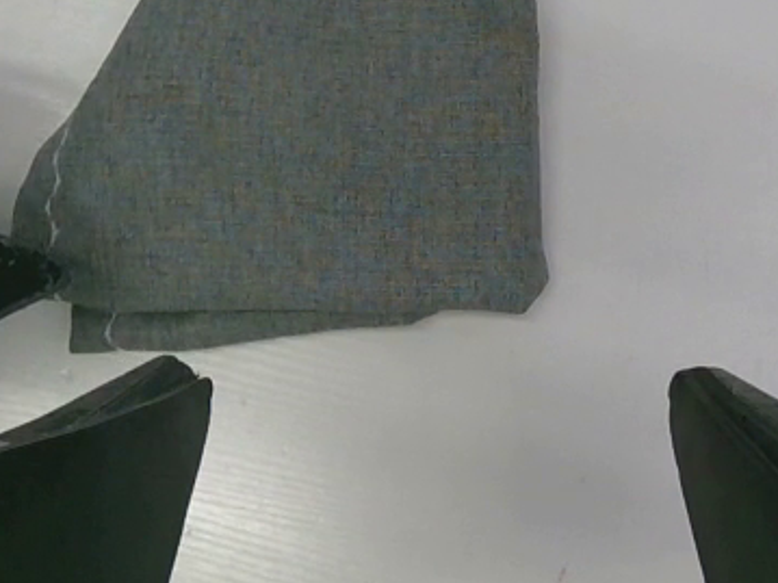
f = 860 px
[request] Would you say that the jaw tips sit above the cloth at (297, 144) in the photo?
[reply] No.
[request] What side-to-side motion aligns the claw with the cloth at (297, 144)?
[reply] Left 2.8 inches.
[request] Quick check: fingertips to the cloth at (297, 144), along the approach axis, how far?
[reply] 8.7 inches.
